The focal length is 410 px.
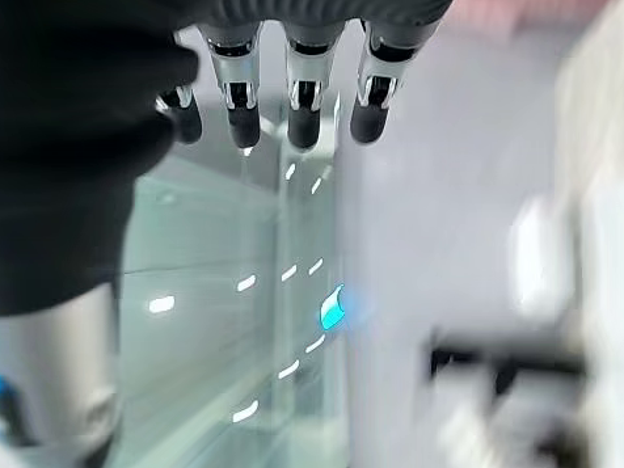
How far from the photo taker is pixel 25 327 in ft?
0.21

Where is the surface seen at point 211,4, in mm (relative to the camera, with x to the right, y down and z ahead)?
(-18, -41, 72)

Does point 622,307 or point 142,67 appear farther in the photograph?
point 622,307

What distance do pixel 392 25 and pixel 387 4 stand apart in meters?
0.01

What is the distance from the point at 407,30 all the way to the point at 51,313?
0.357ft

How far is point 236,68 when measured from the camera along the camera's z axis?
0.15m

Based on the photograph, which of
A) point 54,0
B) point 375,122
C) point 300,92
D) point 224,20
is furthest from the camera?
point 375,122

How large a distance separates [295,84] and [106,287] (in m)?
0.11

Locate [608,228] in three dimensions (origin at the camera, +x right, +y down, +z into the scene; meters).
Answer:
(0.331, -0.006, 0.491)

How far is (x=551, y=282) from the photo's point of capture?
1.829 feet

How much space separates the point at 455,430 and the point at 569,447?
148 millimetres

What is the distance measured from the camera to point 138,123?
0.212 ft

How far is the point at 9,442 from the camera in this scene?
7.8cm

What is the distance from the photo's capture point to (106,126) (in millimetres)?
60

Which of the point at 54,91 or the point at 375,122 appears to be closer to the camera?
the point at 54,91

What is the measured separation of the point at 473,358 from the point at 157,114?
2.131ft

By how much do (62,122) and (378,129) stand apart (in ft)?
0.51

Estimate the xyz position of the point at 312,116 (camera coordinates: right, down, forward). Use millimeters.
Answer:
(0, -50, 174)

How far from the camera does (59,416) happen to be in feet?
0.25

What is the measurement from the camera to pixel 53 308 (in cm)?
6.6

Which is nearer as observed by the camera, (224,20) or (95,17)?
(95,17)

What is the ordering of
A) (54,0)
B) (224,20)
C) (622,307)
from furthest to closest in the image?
(622,307) → (224,20) → (54,0)

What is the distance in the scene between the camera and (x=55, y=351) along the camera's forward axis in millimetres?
70
